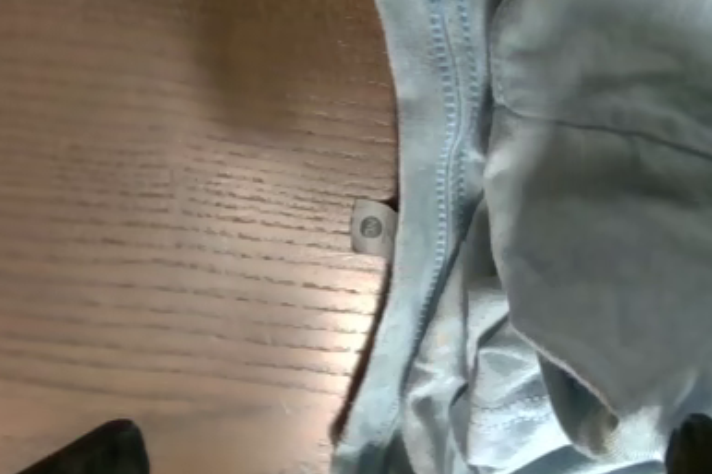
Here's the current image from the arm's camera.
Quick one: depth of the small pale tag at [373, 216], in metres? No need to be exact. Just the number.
0.17
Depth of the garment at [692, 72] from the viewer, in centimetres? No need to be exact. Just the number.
16
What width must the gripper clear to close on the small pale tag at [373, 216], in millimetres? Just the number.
13
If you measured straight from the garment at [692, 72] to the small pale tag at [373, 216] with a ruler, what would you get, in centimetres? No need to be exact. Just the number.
9
